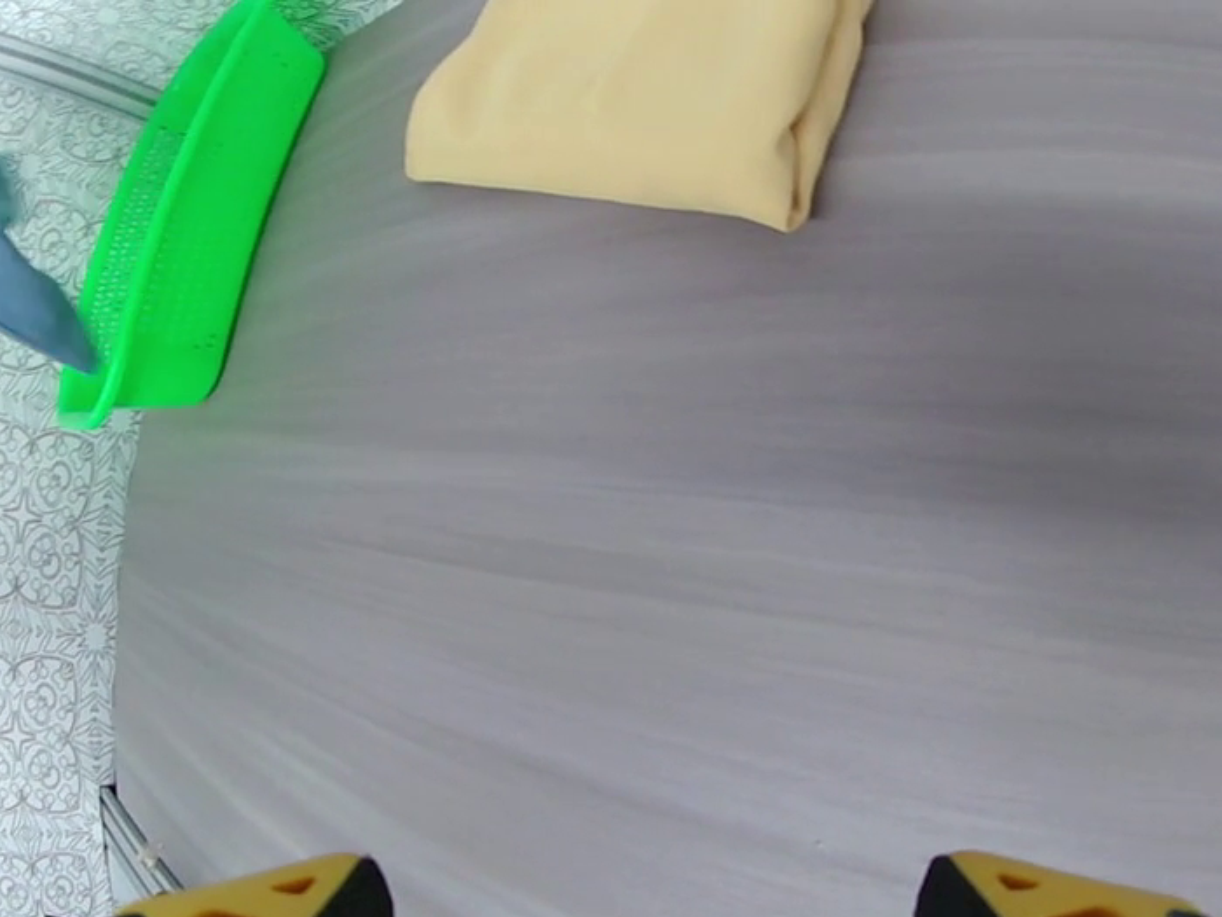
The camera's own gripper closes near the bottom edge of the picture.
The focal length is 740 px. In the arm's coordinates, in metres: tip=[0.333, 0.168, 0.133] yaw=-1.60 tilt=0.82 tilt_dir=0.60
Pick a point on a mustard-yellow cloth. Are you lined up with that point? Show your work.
Mustard-yellow cloth: at (678, 105)
Going straight down, the gripper lands at: (901, 772)
Gap right in the image ~ -0.045 m
Gap up in the image ~ 0.208 m
Image right, in the arm's axes = (cos(yaw), sin(yaw)) = (cos(-1.60), sin(-1.60)) = (-0.029, -1.000)
Image up, in the arm's axes = (-sin(yaw), cos(yaw)) = (1.000, -0.029)
Move = gap right * image right + gap up * image up = -0.045 * (-0.029, -1.000) + 0.208 * (1.000, -0.029) = (0.209, 0.039) m
New position = tip + move = (0.333, 0.168) + (0.209, 0.039) = (0.542, 0.207) m
Distance to move = sqrt(0.209**2 + 0.039**2) = 0.213 m
Lined up (within 0.02 m)? 0.213 >= 0.02, so no
